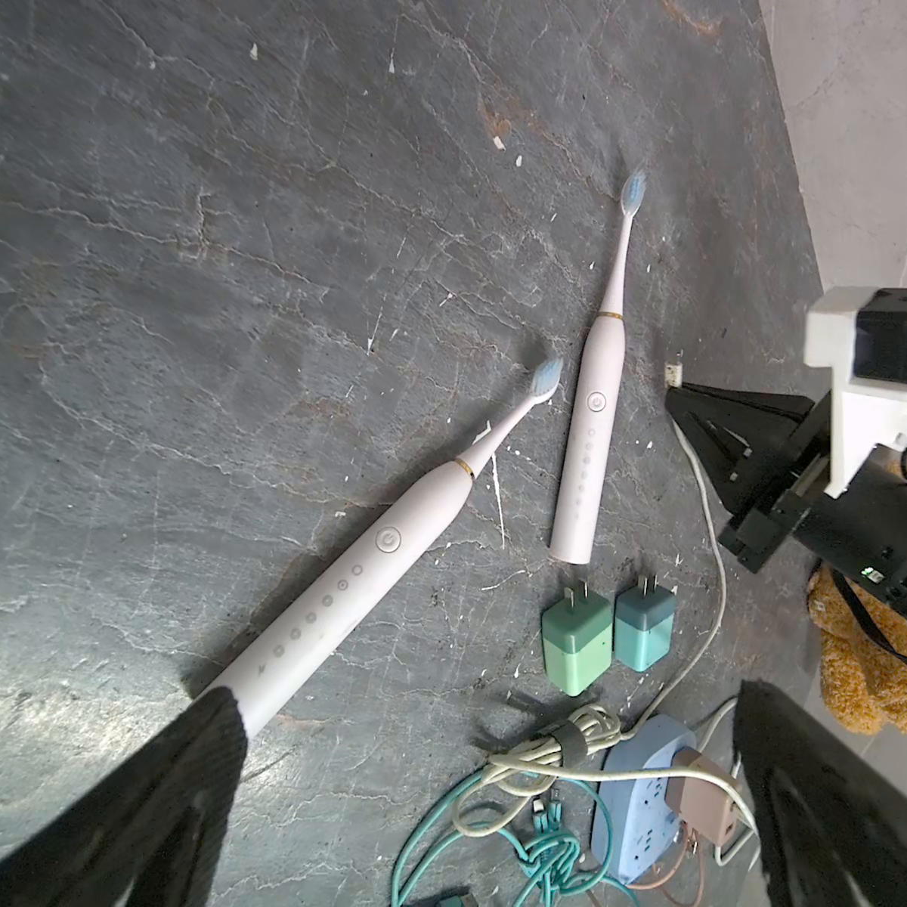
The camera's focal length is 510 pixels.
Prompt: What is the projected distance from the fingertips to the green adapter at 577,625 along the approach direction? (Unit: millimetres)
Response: Roughly 158 mm.

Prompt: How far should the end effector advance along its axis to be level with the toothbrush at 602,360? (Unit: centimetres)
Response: Roughly 21.5 cm.

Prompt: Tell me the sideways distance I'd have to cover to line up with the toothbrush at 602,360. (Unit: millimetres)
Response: Right by 63 mm.

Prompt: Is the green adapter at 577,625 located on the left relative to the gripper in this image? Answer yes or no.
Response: No.

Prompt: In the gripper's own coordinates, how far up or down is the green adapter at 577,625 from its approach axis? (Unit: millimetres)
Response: Down by 143 mm.

